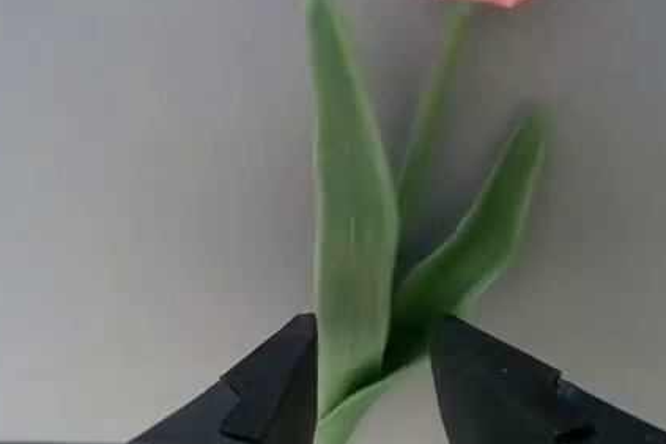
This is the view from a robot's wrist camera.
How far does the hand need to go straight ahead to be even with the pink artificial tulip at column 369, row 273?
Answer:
0.3 inches
